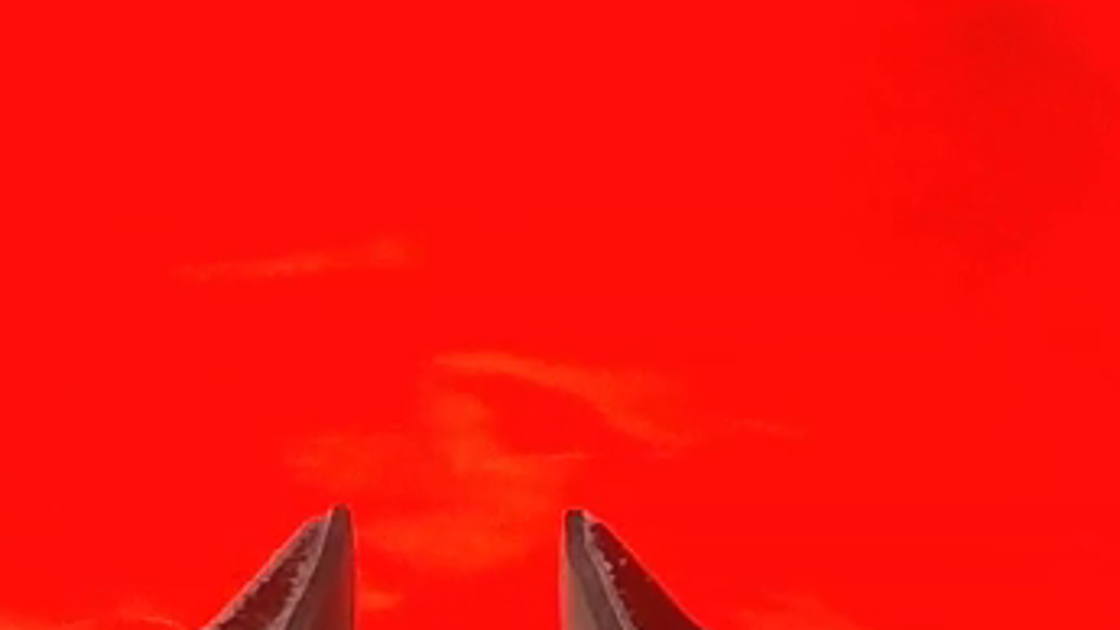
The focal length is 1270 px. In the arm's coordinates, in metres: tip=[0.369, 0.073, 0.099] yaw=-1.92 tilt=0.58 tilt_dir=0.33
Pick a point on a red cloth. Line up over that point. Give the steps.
Red cloth: at (855, 92)
Spot straight below the gripper: (636, 309)
Offset right in the image ≈ 0.032 m
Offset up in the image ≈ 0.040 m
Image right, in the arm's axes = (cos(yaw), sin(yaw)) = (cos(-1.92), sin(-1.92)) = (-0.342, -0.940)
Image up, in the arm's axes = (-sin(yaw), cos(yaw)) = (0.940, -0.342)
Move = offset right · image right + offset up · image up = 0.032 · (-0.342, -0.940) + 0.040 · (0.940, -0.342) = (0.027, -0.044) m
Goal = tip + move = (0.369, 0.073) + (0.027, -0.044) = (0.396, 0.029) m
Distance to move = √(0.027² + (-0.044)²) = 0.052 m
Lined up to begin with (within 0.02 m)? 0.052 ≥ 0.02, so no
